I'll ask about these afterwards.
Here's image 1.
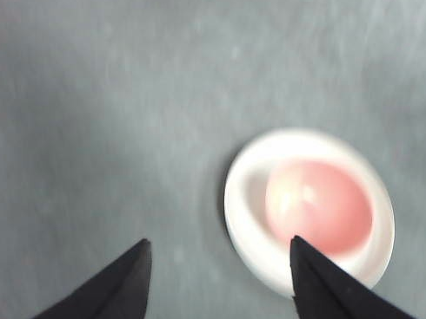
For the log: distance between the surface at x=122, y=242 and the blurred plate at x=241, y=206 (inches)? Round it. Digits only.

5

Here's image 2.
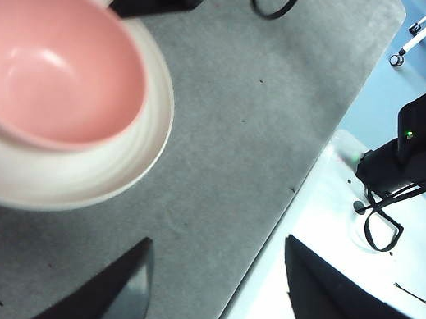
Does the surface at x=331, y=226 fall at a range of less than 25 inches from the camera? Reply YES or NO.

YES

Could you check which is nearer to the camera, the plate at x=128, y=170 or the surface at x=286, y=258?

surface at x=286, y=258

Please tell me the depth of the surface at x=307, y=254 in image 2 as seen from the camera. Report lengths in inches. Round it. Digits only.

4

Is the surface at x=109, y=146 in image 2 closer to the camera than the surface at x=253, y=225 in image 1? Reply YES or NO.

YES

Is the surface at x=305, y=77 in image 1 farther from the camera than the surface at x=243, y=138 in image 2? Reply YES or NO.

YES

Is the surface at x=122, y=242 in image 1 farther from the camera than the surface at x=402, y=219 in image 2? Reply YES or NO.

NO

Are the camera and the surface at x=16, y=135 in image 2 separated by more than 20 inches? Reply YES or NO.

NO

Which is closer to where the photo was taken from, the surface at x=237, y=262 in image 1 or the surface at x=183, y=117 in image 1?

surface at x=237, y=262 in image 1

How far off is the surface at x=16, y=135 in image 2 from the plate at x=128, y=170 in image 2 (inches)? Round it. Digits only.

3

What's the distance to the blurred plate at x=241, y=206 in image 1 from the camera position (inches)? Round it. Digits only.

18

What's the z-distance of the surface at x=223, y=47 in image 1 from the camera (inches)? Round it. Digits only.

22

